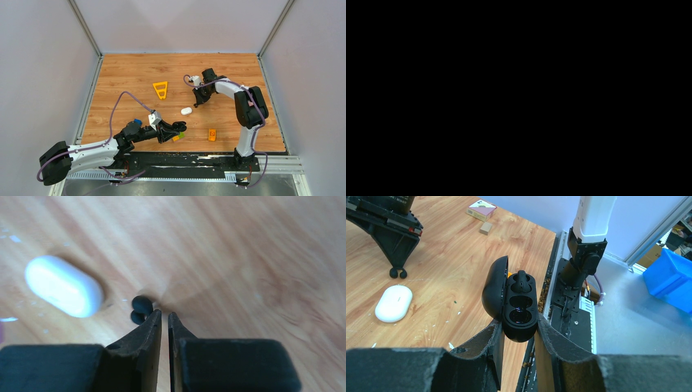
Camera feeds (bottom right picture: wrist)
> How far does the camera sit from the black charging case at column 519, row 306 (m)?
0.130 meters
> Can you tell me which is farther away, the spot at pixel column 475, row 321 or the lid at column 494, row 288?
The spot at pixel column 475, row 321
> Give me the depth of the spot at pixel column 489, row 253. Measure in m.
0.457 meters
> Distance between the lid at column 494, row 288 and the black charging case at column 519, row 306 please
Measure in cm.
2.8 centimeters
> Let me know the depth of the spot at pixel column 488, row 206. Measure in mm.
577 millimeters
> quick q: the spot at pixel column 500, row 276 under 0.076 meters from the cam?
No
